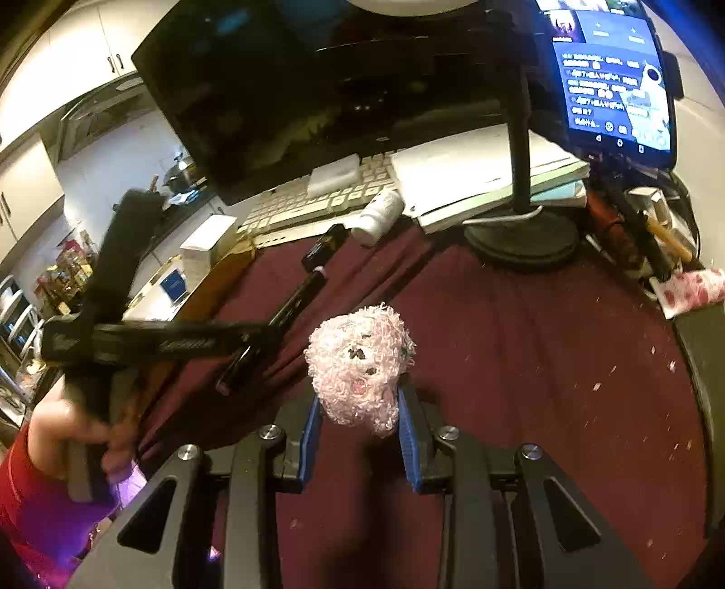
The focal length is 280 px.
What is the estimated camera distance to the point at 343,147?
1.264 ft

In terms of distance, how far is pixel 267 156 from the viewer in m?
0.42

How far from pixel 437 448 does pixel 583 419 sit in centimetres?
9.6

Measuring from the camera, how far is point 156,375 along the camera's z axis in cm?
22.7

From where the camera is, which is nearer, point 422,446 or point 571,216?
point 422,446

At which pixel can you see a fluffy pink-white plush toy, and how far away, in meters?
(360, 363), 0.105 meters

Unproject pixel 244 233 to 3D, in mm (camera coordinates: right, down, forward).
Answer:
(-164, -103, 362)

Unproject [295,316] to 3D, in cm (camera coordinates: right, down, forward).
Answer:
(-5.7, 0.9, 24.3)

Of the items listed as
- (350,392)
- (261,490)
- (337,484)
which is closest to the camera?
(261,490)

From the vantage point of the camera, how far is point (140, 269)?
85.1 cm

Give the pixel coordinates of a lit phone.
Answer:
[612, 77]

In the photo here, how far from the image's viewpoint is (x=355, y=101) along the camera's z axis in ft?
1.05

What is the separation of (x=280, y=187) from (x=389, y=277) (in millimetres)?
337

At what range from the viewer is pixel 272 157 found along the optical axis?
0.42 m

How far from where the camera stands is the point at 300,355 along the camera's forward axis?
208 mm

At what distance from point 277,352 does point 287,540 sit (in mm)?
145

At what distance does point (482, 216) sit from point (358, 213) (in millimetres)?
168

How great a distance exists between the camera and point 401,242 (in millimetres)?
268
